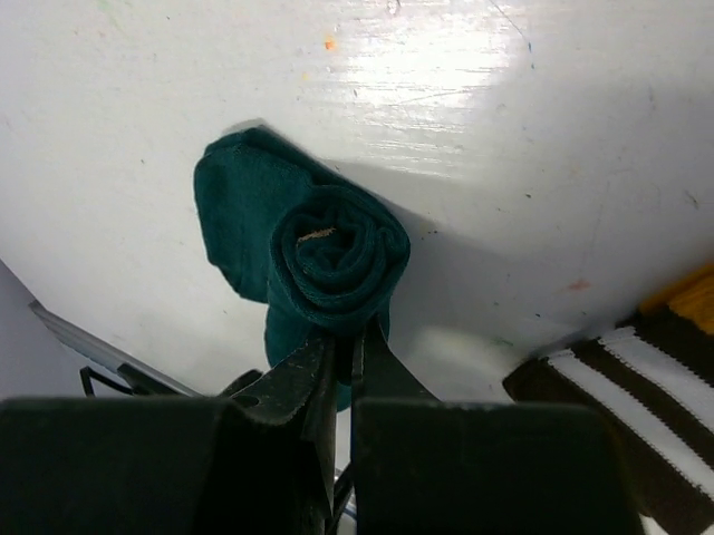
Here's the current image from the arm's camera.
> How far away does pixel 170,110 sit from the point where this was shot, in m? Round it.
0.16
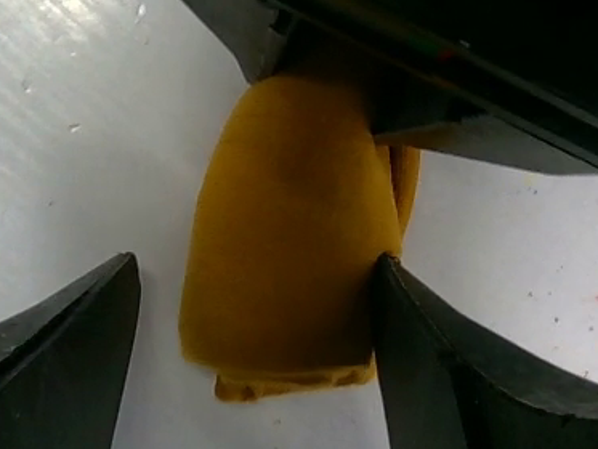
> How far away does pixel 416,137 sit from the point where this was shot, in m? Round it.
0.12
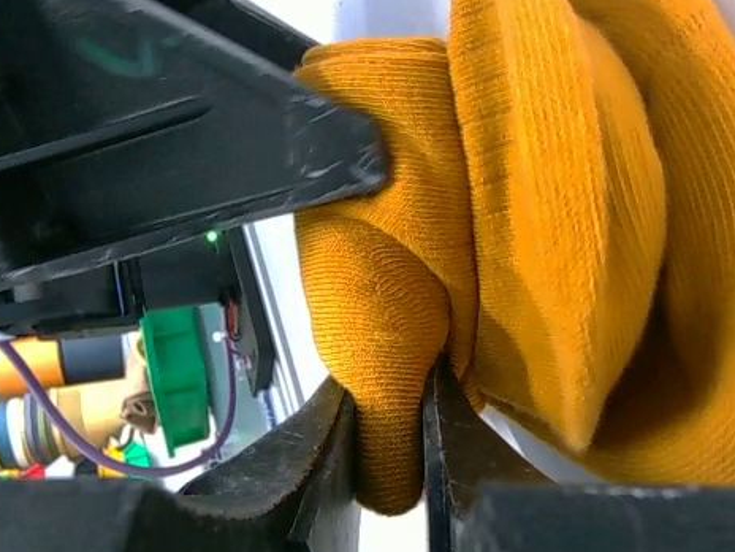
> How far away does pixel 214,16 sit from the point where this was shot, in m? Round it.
0.16
